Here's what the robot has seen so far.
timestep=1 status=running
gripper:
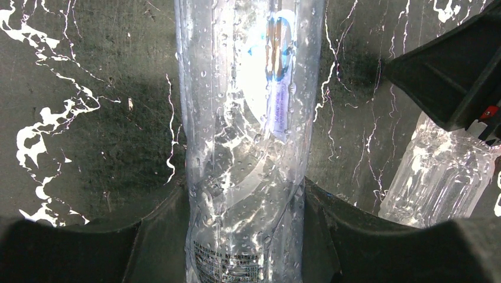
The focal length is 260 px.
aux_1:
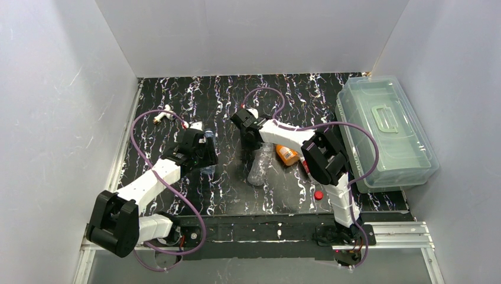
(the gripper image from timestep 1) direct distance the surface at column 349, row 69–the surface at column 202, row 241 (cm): 18.0
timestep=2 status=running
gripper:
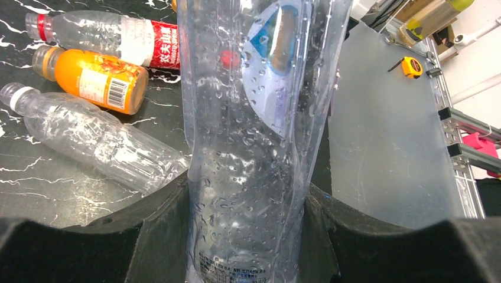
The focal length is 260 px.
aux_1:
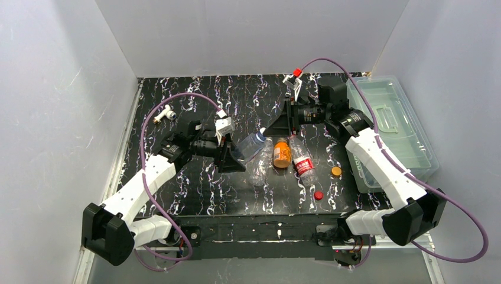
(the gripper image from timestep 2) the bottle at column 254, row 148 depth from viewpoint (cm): 8.2
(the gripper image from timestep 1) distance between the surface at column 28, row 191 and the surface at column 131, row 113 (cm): 8.6
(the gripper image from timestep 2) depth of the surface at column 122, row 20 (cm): 33.0
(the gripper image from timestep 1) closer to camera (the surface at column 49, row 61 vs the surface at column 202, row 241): surface at column 202, row 241
